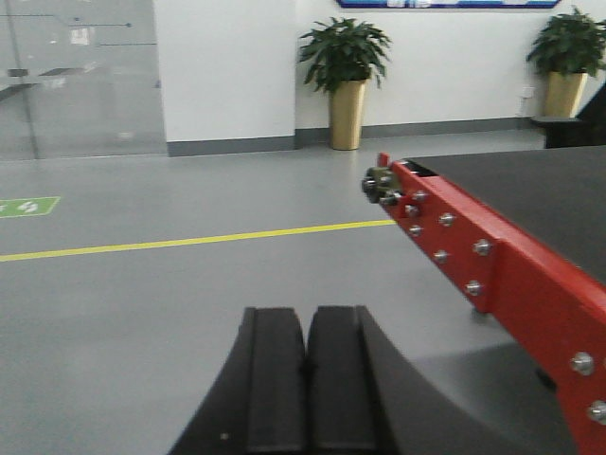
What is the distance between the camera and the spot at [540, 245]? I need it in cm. 54.3 centimeters
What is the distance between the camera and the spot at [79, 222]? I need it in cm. 243.0 centimeters
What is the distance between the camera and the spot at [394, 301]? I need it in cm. 180.4 centimeters
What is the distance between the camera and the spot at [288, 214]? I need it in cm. 251.6 centimeters
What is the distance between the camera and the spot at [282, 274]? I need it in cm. 197.7 centimeters
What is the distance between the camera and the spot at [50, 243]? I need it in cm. 222.3 centimeters
